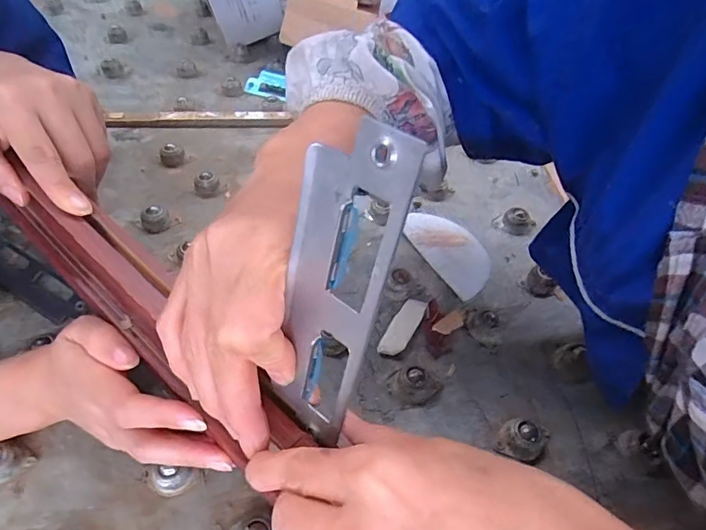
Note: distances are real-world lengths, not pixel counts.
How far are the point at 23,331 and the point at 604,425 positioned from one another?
0.481 meters

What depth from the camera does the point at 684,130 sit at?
0.225 metres

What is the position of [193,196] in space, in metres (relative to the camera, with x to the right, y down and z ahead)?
(-0.174, -0.074, 0.503)

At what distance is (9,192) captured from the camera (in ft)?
0.916

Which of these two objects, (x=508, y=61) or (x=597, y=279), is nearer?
(x=597, y=279)

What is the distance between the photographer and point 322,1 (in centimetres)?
68.2

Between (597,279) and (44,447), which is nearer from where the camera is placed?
(597,279)

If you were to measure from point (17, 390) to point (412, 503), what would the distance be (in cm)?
28.9

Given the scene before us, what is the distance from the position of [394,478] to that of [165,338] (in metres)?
0.116

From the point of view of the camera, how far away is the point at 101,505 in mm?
306

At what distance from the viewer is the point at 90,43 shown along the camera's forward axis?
0.713 metres

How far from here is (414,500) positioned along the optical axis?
139 mm

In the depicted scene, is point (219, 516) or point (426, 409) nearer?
point (219, 516)

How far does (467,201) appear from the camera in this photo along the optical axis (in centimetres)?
53.2

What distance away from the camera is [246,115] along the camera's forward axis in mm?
587

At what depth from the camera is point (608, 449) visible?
1.170 ft

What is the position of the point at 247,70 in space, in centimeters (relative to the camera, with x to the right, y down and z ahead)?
(-15.6, -28.5, 68.4)

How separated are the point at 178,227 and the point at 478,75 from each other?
0.319m

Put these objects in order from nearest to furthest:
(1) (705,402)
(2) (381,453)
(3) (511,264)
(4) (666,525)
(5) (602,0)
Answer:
(2) (381,453) < (1) (705,402) < (5) (602,0) < (4) (666,525) < (3) (511,264)

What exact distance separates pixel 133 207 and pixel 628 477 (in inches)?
19.78

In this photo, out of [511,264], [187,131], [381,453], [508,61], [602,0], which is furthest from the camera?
[187,131]

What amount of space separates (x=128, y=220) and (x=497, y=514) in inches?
17.51

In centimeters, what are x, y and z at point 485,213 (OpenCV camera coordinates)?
(14.5, -5.6, 51.9)
